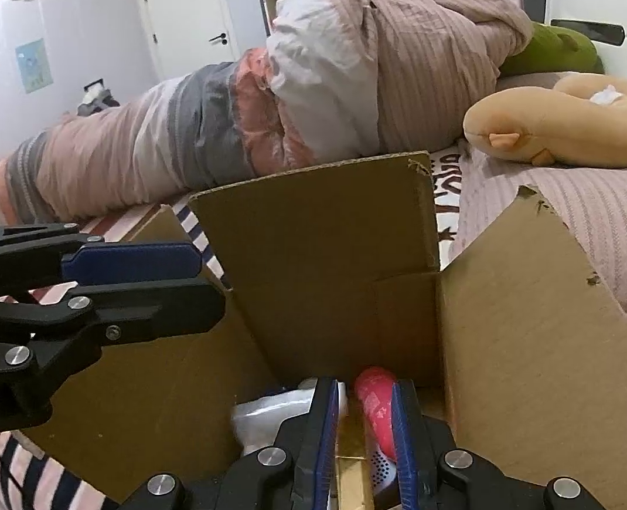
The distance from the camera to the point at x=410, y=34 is 469 mm.
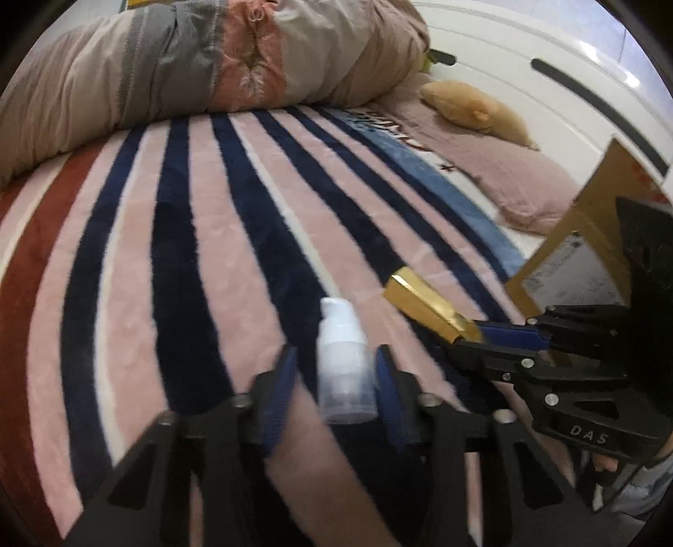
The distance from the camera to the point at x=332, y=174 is 251 mm.
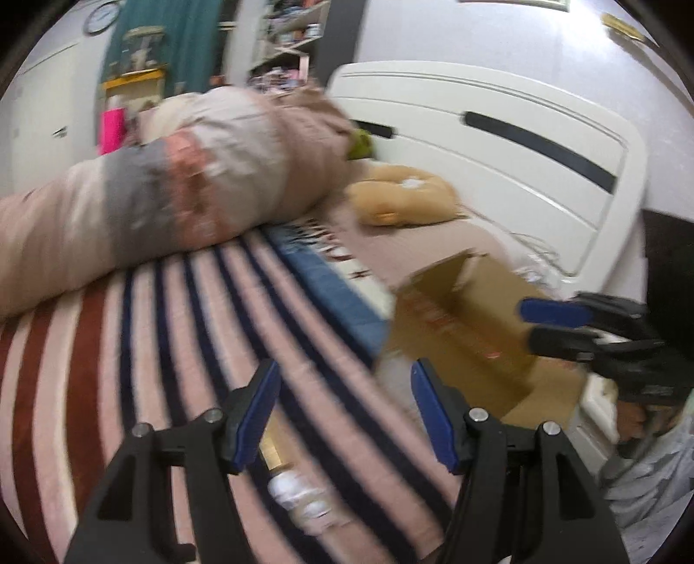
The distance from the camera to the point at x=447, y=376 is 226 mm.
